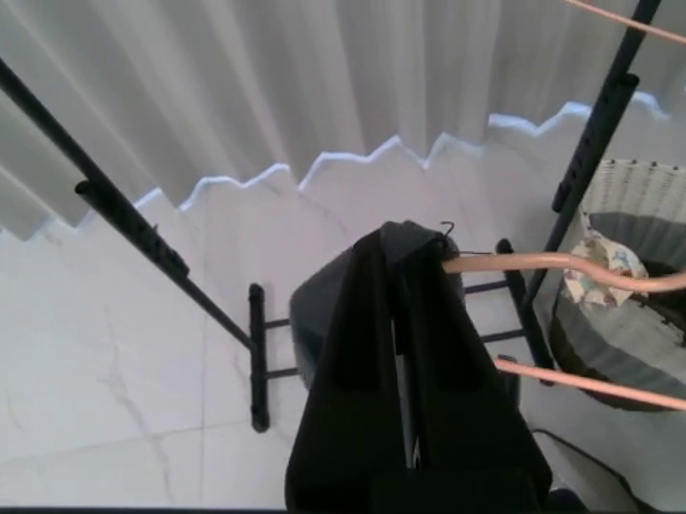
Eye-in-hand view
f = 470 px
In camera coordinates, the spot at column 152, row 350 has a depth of 1.293 m.
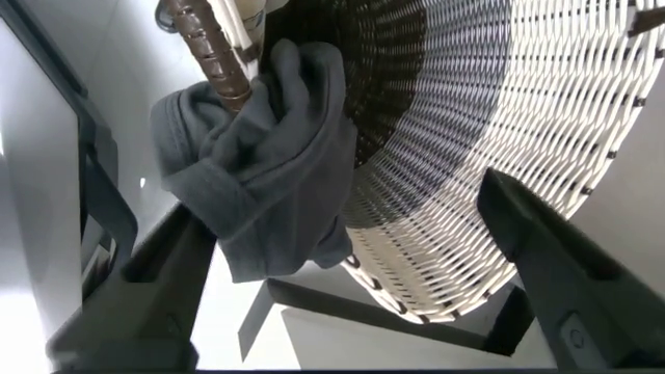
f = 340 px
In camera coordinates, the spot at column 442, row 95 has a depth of 0.441 m.
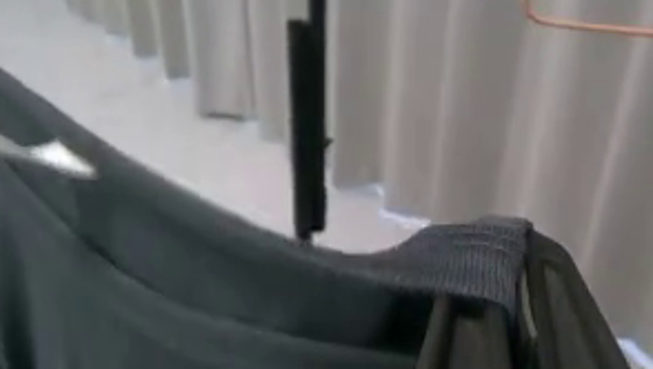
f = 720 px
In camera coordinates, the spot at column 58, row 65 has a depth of 2.541 m.
